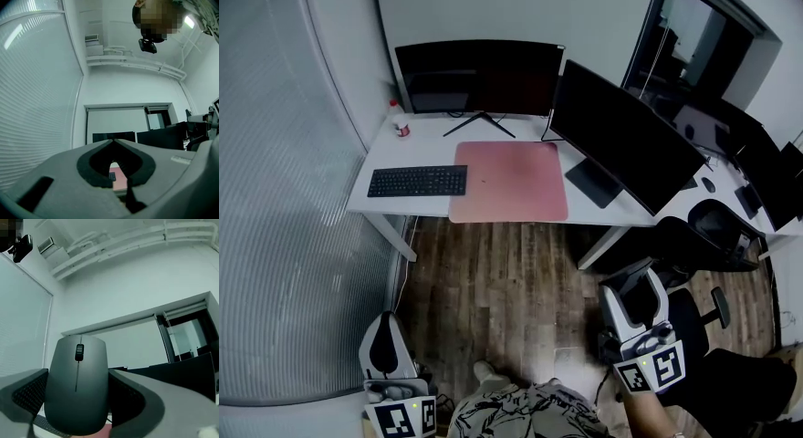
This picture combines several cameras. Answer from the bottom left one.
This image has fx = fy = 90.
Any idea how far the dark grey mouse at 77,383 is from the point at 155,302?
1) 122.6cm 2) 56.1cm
1
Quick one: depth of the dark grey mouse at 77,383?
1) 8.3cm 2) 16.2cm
1
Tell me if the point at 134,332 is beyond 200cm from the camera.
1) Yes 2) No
2
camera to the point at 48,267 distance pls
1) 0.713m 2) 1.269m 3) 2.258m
2
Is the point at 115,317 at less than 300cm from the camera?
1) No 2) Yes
2
